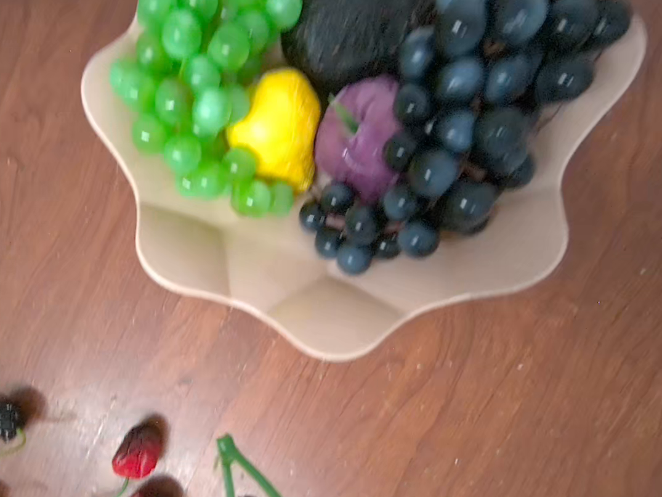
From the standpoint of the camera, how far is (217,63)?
20.2 centimetres

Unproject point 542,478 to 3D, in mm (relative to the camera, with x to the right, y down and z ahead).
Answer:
(119, 127, 266)

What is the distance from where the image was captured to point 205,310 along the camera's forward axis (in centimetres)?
26.1

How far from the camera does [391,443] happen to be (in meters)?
0.261

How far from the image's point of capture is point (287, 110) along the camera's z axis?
22.0 centimetres

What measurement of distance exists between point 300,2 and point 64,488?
1.028ft

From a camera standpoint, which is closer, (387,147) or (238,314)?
(387,147)

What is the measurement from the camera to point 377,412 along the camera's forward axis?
10.33 inches

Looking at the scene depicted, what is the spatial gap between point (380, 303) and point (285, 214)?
72 mm

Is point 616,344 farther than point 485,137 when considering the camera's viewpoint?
Yes

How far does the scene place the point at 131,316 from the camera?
0.842ft

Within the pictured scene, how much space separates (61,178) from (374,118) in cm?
21.4

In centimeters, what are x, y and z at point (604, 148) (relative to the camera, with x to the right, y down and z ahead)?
(15.2, -5.2, 28.9)

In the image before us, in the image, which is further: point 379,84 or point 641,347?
point 641,347

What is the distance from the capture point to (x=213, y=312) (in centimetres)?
26.1

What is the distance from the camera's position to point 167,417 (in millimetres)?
251

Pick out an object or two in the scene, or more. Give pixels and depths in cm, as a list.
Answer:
- fruit bowl (305, 308): 21.4 cm

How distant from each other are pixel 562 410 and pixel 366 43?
222 mm
